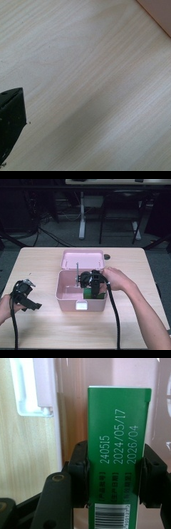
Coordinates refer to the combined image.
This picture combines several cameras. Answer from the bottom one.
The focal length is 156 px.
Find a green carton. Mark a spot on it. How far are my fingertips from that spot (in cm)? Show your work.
Where the fingertips would meet: pixel (108, 452), depth ≈ 11.2 cm
Green carton: pixel (118, 454), depth ≈ 7.7 cm
Forward = object depth − fingertip depth = 7.7 − 11.2 = -3.5 cm
Right of the fingertips ≈ 0.2 cm
Down from the fingertips ≈ -0.1 cm
Total distance = √(forward² + right² + down²) = √((-3.5)² + 0.2² + (-0.1)²) = 3.5 cm
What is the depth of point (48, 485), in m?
0.07
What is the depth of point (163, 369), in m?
0.20
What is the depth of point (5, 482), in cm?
23.9
